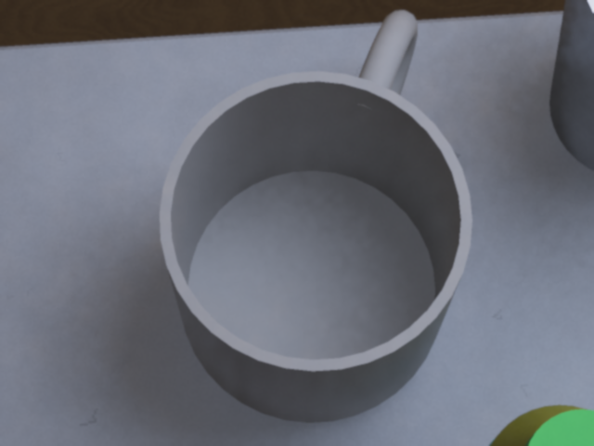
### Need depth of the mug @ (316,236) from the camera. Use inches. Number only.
19.8

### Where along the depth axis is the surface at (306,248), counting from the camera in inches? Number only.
19.8

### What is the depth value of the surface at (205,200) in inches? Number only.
18.9

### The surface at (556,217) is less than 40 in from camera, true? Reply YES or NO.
YES

